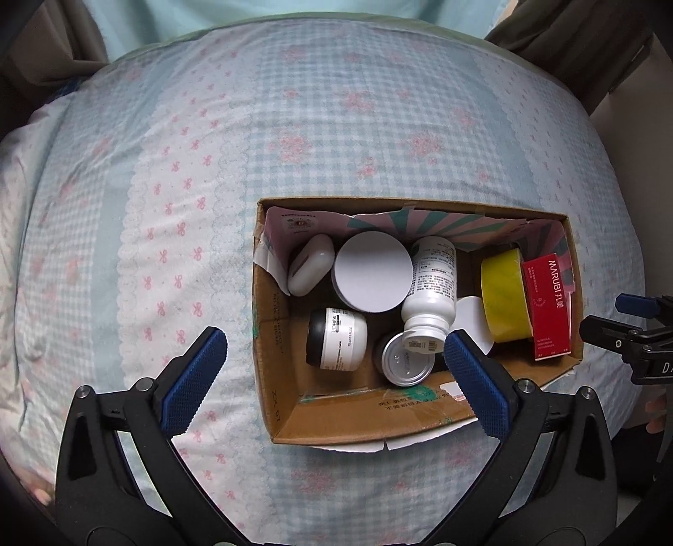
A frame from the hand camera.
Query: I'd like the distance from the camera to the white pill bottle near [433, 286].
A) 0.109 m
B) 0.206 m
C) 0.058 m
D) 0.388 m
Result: B)
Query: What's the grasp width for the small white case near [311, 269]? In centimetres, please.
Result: 3.1 cm
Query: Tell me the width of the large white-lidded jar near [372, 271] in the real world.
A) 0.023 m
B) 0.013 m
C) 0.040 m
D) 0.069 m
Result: D)
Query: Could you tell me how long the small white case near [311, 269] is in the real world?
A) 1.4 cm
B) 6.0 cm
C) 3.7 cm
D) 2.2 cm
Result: B)
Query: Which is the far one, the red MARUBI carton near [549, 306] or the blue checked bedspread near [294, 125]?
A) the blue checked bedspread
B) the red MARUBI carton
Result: A)
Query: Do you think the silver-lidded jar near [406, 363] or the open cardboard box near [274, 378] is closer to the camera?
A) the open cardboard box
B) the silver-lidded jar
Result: A)
